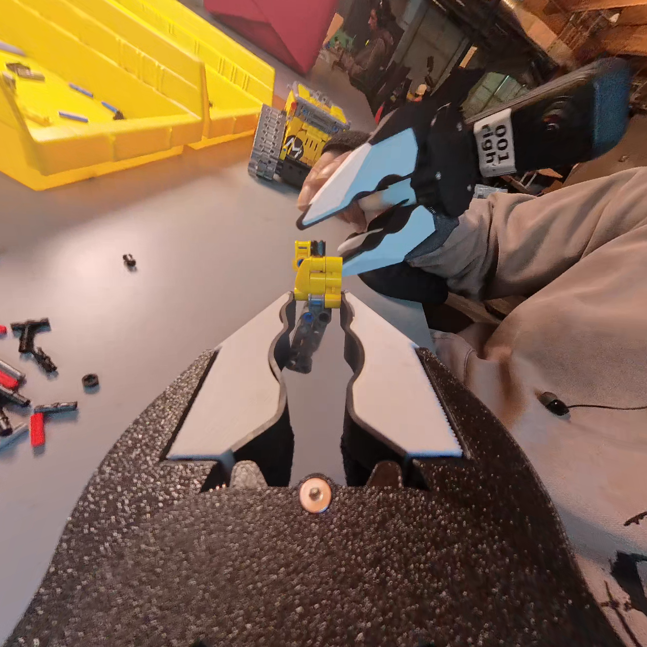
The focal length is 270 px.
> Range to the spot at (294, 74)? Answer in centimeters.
77.8 centimeters, roughly.
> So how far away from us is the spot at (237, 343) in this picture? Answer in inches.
I'd say 3.8 inches.
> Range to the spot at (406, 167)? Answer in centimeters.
Looks like 17.7 centimeters.
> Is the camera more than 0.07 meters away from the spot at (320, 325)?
Yes
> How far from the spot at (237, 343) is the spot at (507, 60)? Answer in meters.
7.021 meters or so.
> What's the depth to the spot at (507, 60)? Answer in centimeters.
Approximately 455.8 centimeters.
